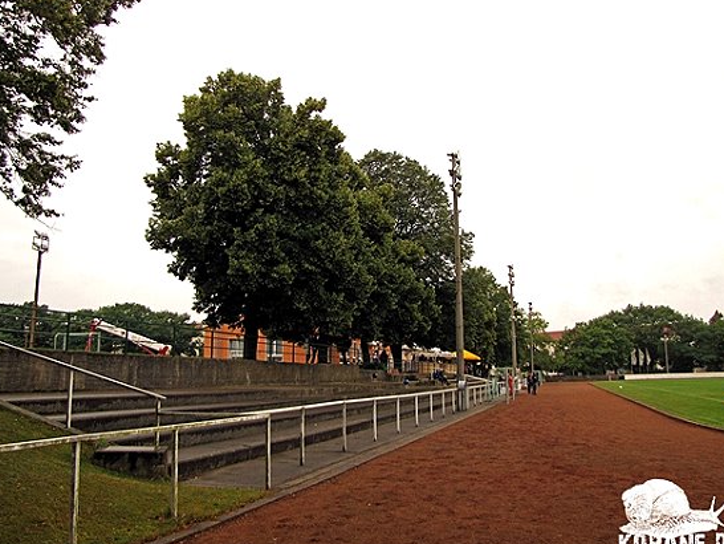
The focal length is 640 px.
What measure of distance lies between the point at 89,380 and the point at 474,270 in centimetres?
3523

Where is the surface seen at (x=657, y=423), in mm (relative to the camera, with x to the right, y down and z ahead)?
(9280, 4773, 20358)

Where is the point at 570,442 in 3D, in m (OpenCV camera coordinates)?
(4.81, 3.92, 14.90)

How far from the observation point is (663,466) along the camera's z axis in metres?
11.0

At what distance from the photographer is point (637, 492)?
8456 millimetres

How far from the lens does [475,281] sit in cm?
4526

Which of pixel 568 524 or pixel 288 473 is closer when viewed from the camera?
pixel 568 524

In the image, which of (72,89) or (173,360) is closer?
(72,89)

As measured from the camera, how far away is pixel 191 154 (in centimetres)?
2258

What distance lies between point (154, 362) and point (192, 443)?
21.6 feet

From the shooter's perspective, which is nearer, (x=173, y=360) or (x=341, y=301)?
(x=173, y=360)

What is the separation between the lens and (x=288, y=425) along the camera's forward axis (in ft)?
48.5

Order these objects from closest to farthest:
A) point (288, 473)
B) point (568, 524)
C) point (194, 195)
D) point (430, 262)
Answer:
point (568, 524), point (288, 473), point (194, 195), point (430, 262)

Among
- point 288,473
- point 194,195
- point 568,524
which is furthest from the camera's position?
point 194,195

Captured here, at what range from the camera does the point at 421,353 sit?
2330 inches

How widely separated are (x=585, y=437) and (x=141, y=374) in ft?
37.1

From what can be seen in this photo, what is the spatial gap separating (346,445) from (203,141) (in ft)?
45.3

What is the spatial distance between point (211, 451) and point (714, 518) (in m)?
6.98

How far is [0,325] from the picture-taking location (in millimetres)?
14178

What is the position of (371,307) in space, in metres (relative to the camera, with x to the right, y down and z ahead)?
(0.50, 1.77, 32.44)

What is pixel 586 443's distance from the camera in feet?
47.9

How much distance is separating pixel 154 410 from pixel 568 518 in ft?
23.5

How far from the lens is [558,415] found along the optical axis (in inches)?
951
